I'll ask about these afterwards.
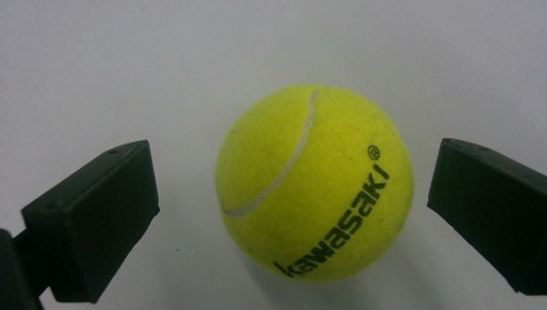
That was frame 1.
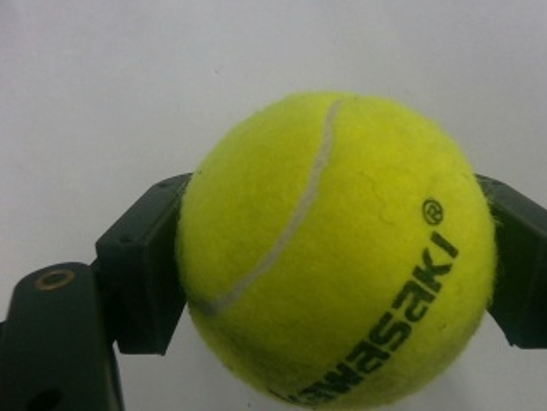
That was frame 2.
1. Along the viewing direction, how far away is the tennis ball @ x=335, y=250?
6 centimeters
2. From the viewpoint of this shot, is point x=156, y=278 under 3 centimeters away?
no
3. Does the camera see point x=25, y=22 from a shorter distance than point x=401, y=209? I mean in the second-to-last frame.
no
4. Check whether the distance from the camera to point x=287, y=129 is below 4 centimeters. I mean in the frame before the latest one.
no
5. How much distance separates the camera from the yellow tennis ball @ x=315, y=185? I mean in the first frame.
7 centimeters
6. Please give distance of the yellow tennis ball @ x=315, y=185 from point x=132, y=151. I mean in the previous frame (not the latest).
5 centimeters
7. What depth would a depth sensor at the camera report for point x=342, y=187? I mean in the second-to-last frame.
7 centimeters
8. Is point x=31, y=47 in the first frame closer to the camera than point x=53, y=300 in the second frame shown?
no
